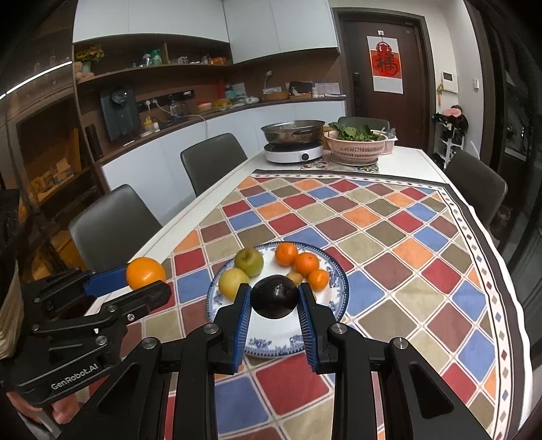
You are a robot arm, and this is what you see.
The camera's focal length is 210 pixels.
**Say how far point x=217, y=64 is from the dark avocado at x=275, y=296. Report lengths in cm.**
about 218.5 centimetres

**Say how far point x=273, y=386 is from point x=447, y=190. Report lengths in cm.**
about 72.0 centimetres

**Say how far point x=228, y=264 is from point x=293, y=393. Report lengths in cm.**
about 24.3 centimetres

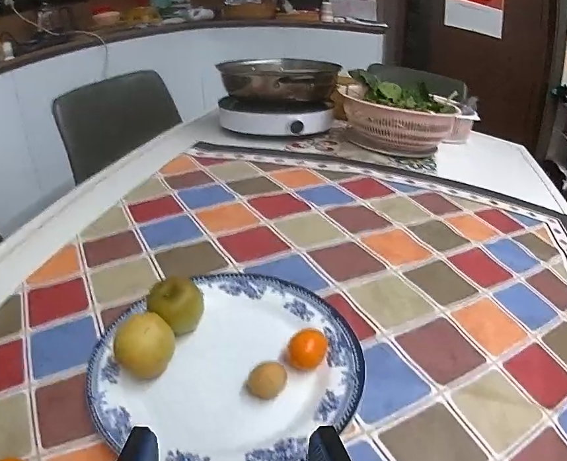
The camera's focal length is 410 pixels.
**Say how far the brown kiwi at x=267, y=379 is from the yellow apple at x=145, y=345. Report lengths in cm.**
about 9.3 centimetres

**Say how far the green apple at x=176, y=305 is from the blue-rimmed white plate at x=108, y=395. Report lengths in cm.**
about 8.9 centimetres

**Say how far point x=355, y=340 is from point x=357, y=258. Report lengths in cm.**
about 14.8 centimetres

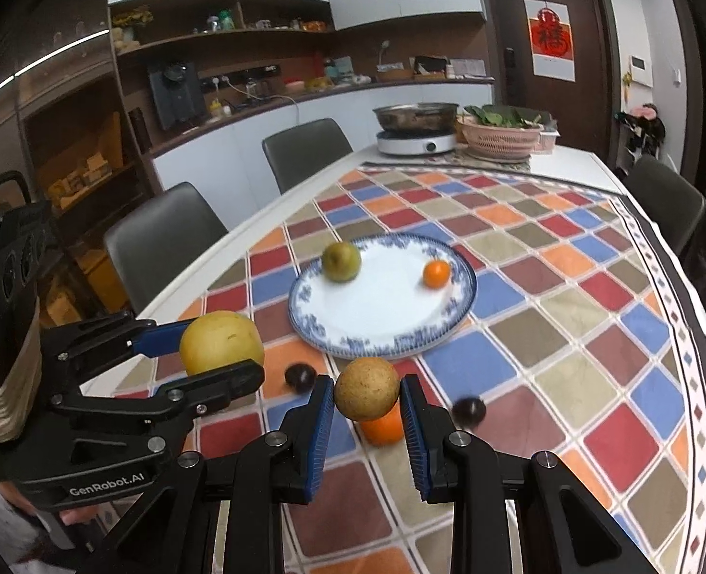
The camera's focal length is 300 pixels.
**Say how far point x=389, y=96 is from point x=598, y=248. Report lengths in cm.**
about 187.0 centimetres

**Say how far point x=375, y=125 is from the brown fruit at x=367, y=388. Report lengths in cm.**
about 223.1 centimetres

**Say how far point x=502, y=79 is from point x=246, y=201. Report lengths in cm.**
about 192.5 centimetres

